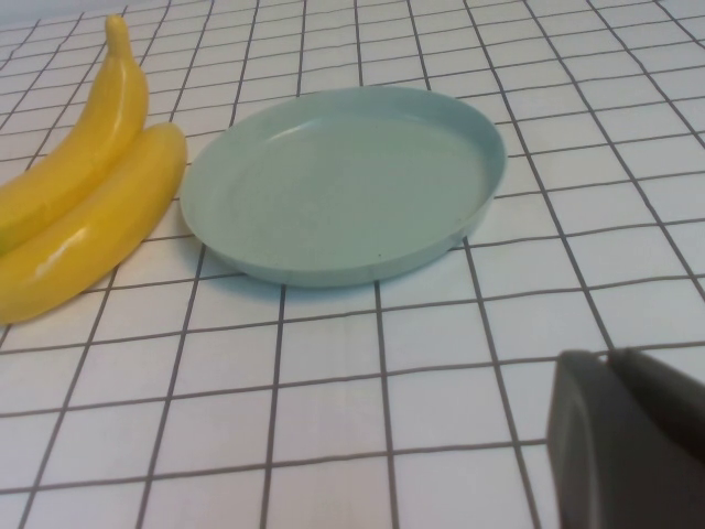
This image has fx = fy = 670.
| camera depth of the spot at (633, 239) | 0.338 meters. |
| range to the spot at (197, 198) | 0.396 meters. |
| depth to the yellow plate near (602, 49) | No yellow plate visible. |
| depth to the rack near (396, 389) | Not visible. |
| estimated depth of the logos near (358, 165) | Not in view. |
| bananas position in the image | (100, 220) |
